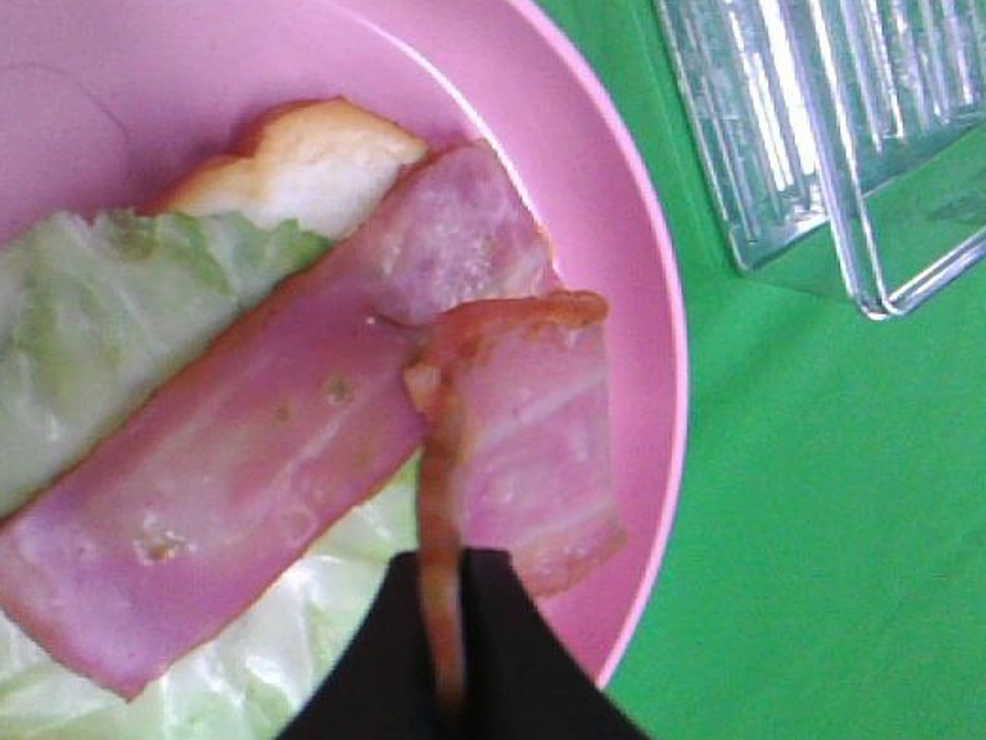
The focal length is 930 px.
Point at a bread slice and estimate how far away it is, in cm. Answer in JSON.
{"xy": [318, 159], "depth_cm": 17.8}
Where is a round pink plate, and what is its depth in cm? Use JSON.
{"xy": [19, 91], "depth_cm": 16.7}
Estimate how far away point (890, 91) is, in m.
0.284
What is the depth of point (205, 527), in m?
0.166
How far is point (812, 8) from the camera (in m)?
0.212
